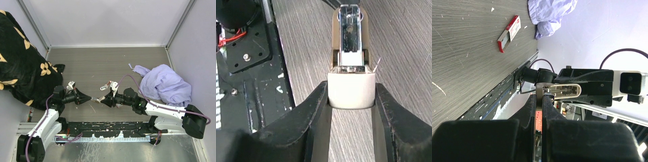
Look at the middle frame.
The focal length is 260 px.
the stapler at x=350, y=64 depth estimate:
15.9 cm
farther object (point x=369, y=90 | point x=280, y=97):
Point x=280, y=97
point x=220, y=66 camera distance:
41.3 cm
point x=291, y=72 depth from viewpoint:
36.9 cm
